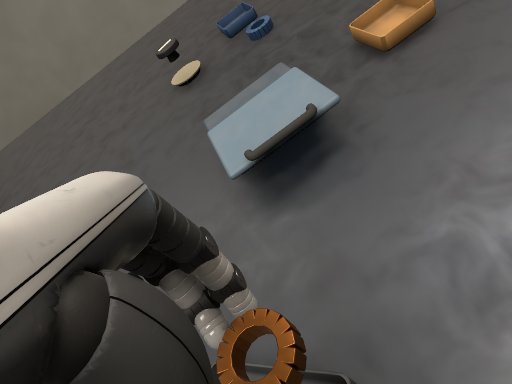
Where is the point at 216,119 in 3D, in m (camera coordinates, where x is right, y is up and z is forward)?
(-0.068, 0.126, 0.589)

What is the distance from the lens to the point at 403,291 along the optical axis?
31.4 cm

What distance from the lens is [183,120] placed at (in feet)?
2.537

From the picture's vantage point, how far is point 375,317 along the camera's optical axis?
312 millimetres

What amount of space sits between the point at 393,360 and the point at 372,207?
16.0 cm

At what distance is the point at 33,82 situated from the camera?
324.5 cm

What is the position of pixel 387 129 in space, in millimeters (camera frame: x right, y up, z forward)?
(172, 82, 444)

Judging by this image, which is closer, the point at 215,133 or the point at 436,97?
the point at 436,97

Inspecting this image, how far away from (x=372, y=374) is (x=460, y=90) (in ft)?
1.140

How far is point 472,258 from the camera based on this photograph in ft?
0.988

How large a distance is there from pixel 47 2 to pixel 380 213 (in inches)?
142.88

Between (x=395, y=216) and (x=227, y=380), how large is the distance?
0.802ft

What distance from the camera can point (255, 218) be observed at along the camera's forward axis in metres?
0.468

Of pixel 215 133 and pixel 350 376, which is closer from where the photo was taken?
pixel 350 376

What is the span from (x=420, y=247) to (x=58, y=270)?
0.322 meters

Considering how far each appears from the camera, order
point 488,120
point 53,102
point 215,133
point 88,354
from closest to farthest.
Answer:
point 88,354
point 488,120
point 215,133
point 53,102

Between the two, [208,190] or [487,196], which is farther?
[208,190]

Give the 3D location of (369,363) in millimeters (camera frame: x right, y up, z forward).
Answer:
(98, -148, 292)

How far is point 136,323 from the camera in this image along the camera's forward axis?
9.5 centimetres

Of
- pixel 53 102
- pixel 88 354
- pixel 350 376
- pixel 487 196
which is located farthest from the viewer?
pixel 53 102

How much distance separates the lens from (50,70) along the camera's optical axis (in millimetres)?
3237

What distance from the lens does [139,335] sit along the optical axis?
0.310 ft

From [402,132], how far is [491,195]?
0.135 meters
